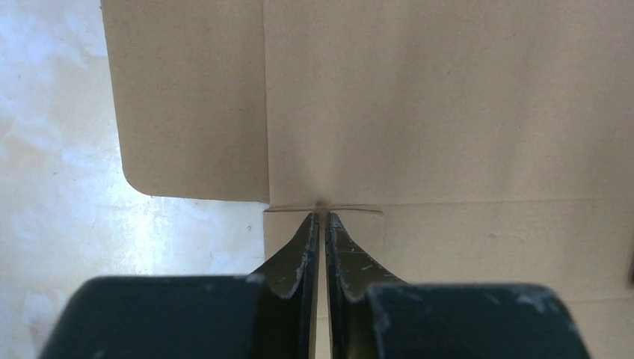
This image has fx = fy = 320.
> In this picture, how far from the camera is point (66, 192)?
From where the picture was taken, point (66, 192) is about 14.3 centimetres away.
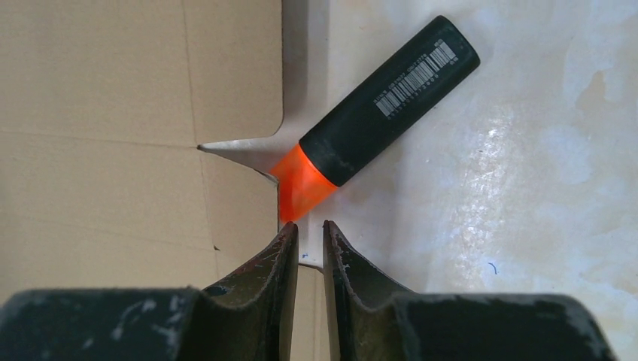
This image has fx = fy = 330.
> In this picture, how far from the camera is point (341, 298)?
From where the picture was taken, point (341, 298) is about 7.0 centimetres away.
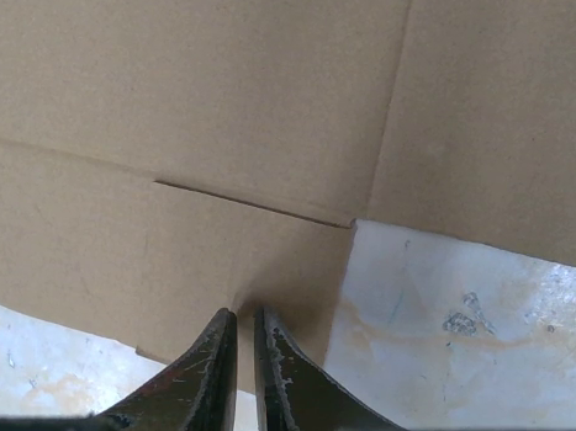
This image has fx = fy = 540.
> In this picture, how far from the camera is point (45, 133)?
From where the picture was taken, point (45, 133) is about 15.8 centimetres away.
